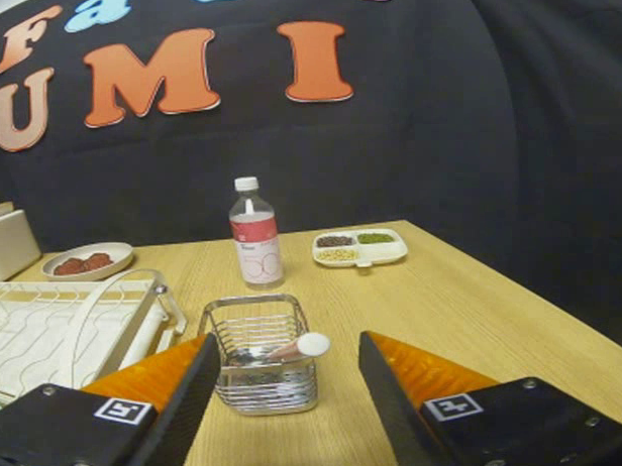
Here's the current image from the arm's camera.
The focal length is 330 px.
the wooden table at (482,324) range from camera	31 cm
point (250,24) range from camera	61 cm
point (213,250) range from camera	64 cm
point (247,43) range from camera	62 cm
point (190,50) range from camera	61 cm
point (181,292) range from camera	45 cm
